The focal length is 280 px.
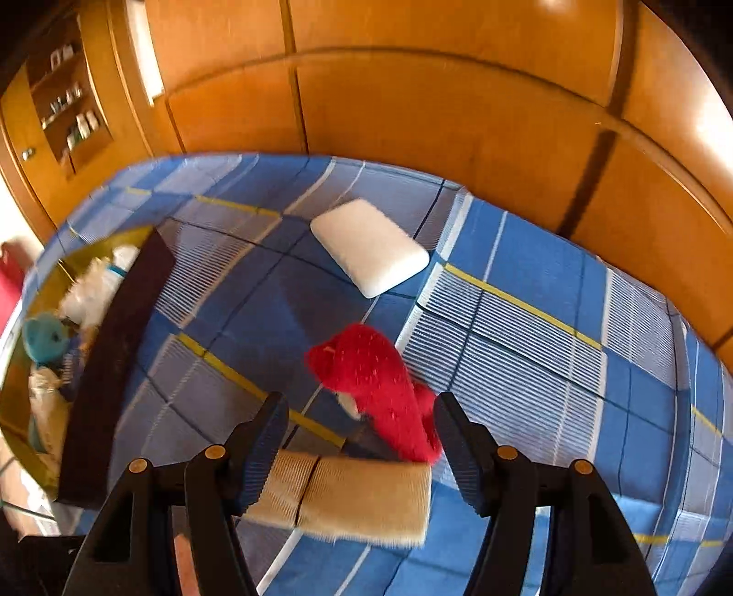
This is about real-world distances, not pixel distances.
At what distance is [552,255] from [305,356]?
9.35 inches

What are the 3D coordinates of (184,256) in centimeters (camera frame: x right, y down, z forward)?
(-18.7, -6.9, 25.4)

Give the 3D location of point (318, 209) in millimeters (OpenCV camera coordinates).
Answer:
(-42, -113, 269)

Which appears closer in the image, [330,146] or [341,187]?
[341,187]

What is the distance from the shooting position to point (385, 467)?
0.414 feet

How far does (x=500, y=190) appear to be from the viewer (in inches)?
10.88

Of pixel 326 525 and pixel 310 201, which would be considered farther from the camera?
pixel 310 201

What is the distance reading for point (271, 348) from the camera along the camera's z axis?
0.189m

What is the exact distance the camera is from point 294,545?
0.389 feet

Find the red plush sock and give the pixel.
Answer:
(380, 385)

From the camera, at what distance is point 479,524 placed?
122 mm

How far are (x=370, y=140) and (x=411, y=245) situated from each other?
0.205 m

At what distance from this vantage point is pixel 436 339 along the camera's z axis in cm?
18.8

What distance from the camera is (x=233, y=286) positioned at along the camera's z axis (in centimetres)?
21.9

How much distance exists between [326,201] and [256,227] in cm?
7.8

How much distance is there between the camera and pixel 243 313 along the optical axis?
0.204 meters

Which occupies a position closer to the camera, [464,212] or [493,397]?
[493,397]

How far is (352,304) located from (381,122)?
0.241m
